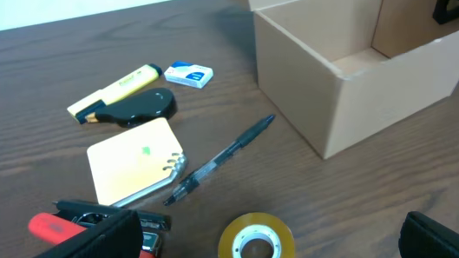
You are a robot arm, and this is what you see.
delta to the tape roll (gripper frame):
Left 1.0 centimeters, then down 9.0 centimeters, then forward 8.8 centimeters.
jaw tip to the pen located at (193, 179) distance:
17.6 centimeters.
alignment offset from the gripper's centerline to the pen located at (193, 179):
Left 6.8 centimeters, then down 8.4 centimeters.
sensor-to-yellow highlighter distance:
33.1 centimeters.
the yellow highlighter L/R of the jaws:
Left.
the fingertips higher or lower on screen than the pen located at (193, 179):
Lower.
